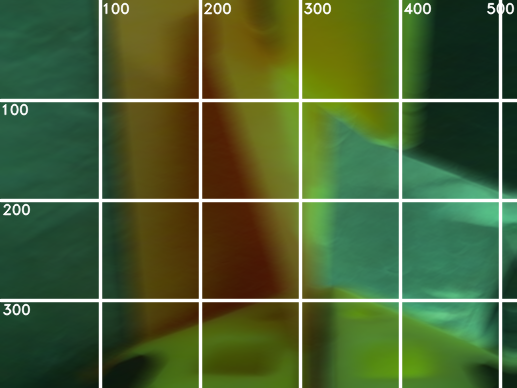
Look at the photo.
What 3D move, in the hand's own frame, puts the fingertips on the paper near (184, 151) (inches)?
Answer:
That's 0.8 inches to the left, 1.4 inches up and 0.1 inches forward.
